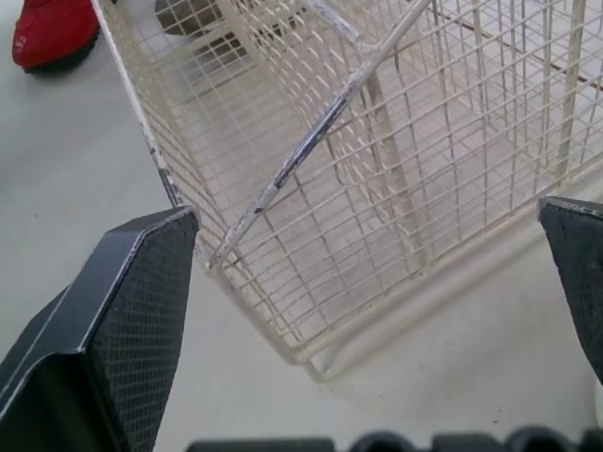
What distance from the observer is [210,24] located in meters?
0.380

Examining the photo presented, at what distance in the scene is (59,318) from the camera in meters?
0.066

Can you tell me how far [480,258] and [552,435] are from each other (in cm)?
19.3

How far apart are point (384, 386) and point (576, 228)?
0.495 feet

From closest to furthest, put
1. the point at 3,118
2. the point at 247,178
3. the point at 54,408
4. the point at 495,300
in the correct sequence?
the point at 54,408 → the point at 495,300 → the point at 247,178 → the point at 3,118

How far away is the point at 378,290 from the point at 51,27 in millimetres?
376

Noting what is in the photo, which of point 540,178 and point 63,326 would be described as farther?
point 540,178

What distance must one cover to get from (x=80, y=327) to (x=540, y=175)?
0.748ft

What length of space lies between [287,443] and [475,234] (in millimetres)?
202

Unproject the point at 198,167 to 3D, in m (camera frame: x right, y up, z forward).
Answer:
(-0.066, 0.038, 0.339)

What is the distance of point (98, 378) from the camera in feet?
0.210

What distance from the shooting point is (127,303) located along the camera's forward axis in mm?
72

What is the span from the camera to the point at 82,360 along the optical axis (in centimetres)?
6.2

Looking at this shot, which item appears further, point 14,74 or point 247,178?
point 14,74

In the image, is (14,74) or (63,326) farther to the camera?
(14,74)

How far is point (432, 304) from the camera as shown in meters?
0.233

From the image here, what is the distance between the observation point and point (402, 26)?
0.117 meters

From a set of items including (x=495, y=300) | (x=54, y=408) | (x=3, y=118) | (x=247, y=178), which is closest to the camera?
(x=54, y=408)

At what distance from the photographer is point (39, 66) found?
1.490 feet

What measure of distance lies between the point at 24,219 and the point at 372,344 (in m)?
0.260

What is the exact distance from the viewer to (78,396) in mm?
64

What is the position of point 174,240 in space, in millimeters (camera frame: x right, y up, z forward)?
(-22, -2, 91)

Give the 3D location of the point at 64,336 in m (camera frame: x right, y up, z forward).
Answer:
(-0.027, -0.013, 0.063)
